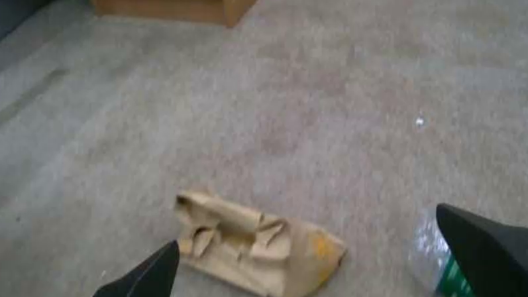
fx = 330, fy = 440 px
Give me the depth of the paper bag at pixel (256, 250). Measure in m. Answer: 0.302 metres.
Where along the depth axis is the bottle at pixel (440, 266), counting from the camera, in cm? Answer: 27.7 centimetres.
